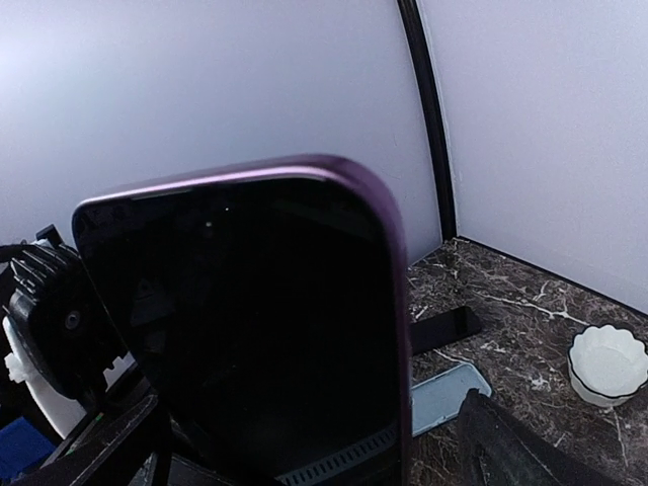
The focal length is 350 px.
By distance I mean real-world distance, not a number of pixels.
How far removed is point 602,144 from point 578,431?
1.450 feet

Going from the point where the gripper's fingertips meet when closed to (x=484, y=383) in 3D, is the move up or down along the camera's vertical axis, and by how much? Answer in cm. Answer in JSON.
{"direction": "down", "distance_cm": 15.5}

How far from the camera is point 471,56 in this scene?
574 millimetres

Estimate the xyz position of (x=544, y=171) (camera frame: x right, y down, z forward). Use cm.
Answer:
(43.5, -13.7, 55.1)

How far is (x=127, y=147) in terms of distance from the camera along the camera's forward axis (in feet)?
1.542

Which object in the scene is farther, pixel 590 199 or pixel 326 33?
pixel 326 33

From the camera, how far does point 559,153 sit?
50.4cm

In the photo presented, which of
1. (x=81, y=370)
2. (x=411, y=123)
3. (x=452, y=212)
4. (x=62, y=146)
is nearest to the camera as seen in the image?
(x=81, y=370)

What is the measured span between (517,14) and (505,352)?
1.888 ft

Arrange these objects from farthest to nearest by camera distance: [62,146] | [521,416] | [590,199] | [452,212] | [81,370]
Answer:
[452,212], [590,199], [62,146], [521,416], [81,370]

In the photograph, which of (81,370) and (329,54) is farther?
(329,54)

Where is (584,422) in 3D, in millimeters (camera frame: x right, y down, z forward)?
(366, 243, 329)

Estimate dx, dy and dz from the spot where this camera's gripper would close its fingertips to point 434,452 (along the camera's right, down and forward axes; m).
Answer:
(0.159, 0.224, 0.293)

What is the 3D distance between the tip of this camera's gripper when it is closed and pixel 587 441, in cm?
46.2

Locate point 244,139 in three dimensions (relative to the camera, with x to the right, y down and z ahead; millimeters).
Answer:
(-119, -177, 563)

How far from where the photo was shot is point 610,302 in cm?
47.5

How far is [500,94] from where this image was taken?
562 mm

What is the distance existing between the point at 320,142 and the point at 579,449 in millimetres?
655

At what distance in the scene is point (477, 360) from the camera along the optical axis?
1.618ft

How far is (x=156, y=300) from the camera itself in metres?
0.063

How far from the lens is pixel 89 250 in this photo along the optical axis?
2.55 inches

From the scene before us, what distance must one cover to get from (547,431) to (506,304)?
0.274m

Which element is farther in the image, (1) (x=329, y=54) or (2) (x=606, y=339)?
(1) (x=329, y=54)

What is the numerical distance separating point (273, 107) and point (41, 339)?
1.833 feet

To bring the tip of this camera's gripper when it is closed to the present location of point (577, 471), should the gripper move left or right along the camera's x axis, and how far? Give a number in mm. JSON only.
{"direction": "right", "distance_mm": 56}

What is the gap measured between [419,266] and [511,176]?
28.7 centimetres

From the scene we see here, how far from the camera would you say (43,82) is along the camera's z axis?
0.369m
